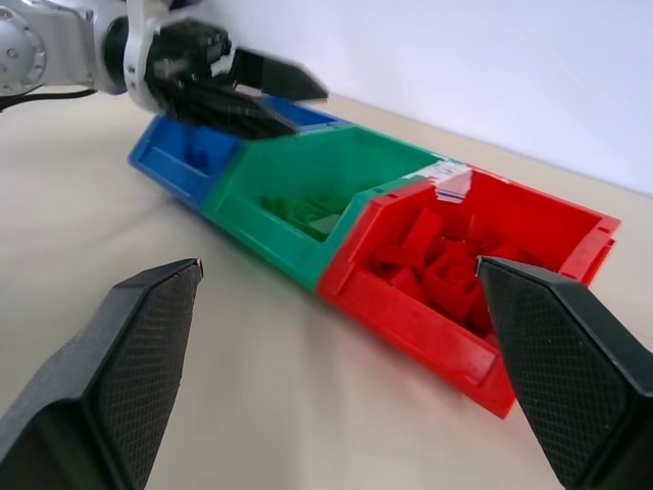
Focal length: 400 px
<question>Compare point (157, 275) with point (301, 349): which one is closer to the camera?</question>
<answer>Point (157, 275), it seems.</answer>
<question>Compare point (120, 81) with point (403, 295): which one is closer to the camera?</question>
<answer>Point (403, 295), it seems.</answer>
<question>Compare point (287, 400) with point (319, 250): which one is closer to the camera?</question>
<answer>Point (287, 400), it seems.</answer>
